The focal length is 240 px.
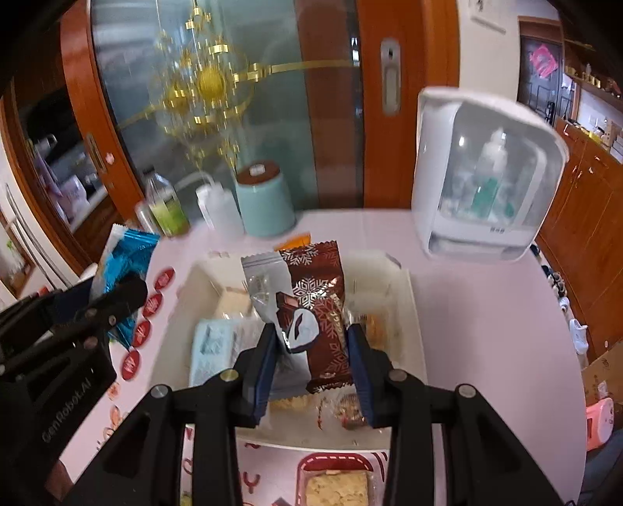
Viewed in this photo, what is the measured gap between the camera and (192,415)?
6.3 centimetres

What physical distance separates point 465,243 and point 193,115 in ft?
1.990

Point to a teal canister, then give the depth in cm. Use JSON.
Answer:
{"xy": [265, 202], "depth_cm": 42.9}

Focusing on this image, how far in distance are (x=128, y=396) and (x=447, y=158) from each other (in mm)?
621

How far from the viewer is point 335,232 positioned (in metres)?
0.484

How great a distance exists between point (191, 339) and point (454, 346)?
389 mm

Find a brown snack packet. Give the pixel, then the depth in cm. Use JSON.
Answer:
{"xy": [312, 311], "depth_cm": 11.5}

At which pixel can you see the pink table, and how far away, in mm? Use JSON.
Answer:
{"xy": [487, 311], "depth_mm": 321}

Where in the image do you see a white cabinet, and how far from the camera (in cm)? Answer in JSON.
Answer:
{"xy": [483, 171], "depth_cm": 27.8}

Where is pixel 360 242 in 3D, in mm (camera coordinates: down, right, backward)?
(-50, 95, -456)

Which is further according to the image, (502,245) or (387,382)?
(502,245)

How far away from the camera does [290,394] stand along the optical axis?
4.44 inches

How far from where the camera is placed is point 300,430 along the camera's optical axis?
0.242 metres

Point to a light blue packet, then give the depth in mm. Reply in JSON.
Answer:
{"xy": [212, 346], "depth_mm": 280}

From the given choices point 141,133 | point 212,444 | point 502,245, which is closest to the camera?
point 212,444

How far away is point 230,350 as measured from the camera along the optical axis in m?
0.272

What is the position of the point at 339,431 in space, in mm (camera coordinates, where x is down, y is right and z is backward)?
(195, 32, -234)

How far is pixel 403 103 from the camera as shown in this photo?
13.80 inches

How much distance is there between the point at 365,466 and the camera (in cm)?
20.8

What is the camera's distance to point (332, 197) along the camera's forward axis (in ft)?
1.857

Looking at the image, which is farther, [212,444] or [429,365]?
[429,365]

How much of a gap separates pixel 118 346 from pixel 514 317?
747mm

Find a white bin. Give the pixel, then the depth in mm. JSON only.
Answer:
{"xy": [413, 311], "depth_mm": 254}
